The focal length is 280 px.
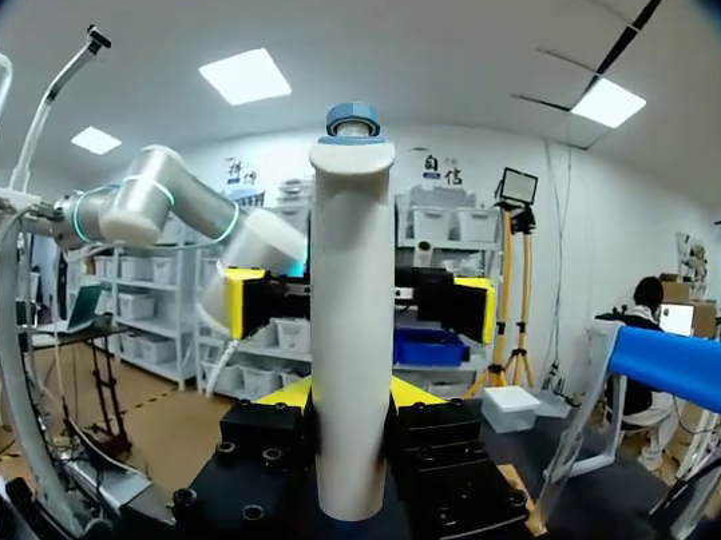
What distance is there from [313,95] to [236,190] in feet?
4.07

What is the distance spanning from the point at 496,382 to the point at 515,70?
224.7 cm

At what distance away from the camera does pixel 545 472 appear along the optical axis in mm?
301

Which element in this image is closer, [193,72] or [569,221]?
[193,72]

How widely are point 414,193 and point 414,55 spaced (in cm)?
119.9

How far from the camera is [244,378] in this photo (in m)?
2.00

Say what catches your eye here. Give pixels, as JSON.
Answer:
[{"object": "black table", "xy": [613, 507]}, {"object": "white pipette", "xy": [353, 298]}]

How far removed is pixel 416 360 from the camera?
1.75m

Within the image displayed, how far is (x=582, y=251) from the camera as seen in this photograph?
2161 mm

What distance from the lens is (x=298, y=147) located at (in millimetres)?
2594

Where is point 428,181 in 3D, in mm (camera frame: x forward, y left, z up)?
(2401, -614, 799)

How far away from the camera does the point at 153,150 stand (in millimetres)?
396

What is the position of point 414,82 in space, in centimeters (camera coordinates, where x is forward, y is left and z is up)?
(186.1, -43.5, 149.6)

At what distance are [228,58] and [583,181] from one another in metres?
3.45

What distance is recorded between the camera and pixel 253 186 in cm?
262.7

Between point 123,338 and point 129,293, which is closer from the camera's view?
point 123,338

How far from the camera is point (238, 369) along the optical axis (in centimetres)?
201.9

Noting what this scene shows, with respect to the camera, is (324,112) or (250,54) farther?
(324,112)
